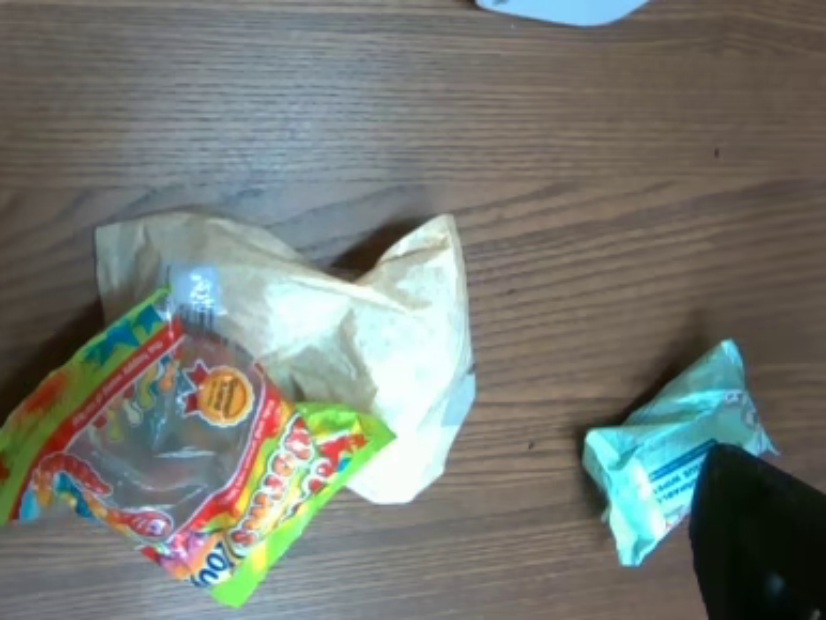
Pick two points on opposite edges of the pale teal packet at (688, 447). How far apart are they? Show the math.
Real span ~ 10.2 cm
Edge pixels: (608, 501), (752, 405)
Apparent span = sqrt((752 - 608)**2 + (501 - 405)**2) = 173 px
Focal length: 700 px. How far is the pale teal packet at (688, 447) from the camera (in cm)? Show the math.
Distance = focal length * real span / apparent span = 700 * 10.2 / 173 = 41.3 cm
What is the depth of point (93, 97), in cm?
34.2
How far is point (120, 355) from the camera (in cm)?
28.6
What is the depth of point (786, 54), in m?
0.44
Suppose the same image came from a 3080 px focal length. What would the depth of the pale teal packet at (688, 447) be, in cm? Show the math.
Distance = focal length * real span / apparent span = 3080 * 10.2 / 173 = 181.6 cm
